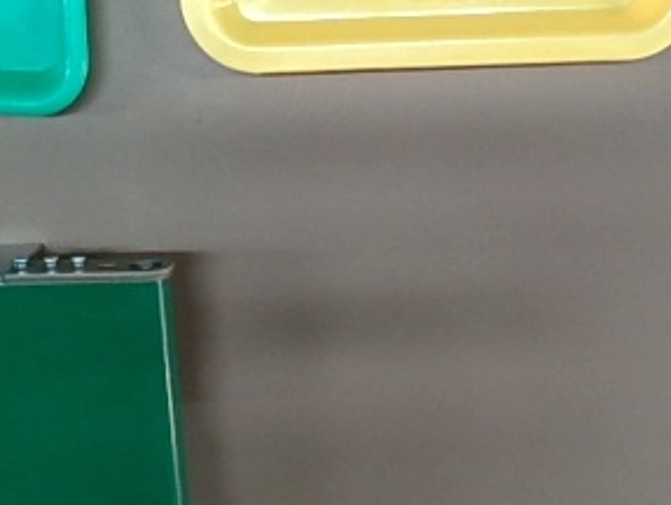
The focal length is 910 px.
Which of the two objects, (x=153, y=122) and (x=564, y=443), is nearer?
(x=153, y=122)

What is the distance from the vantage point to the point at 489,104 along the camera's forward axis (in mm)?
497

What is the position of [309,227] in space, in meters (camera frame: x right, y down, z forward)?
(-0.014, -0.014, 0.518)

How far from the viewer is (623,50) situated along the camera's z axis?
0.46 metres

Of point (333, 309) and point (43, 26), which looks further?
point (333, 309)

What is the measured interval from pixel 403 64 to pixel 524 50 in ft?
0.21

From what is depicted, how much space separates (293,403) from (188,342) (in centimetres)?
7.3

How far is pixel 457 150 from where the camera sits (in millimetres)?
504

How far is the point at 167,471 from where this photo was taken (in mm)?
489

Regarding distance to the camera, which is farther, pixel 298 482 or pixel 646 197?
pixel 298 482

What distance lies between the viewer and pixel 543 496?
563 millimetres

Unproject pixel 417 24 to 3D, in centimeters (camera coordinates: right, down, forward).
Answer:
(4.4, -12.0, 47.9)

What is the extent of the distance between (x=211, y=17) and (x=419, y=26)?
10.7 centimetres

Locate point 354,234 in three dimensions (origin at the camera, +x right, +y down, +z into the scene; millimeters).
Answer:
(11, -10, 518)

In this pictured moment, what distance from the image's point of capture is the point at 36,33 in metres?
0.49

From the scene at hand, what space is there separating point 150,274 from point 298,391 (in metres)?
0.13

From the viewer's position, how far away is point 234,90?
0.50m

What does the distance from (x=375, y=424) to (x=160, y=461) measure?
0.441 ft

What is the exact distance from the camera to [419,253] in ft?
1.71

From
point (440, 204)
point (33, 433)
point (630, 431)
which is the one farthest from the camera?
point (630, 431)

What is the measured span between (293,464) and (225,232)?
15.2 centimetres

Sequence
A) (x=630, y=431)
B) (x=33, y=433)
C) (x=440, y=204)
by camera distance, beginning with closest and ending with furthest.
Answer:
(x=33, y=433) < (x=440, y=204) < (x=630, y=431)

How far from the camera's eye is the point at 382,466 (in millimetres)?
559
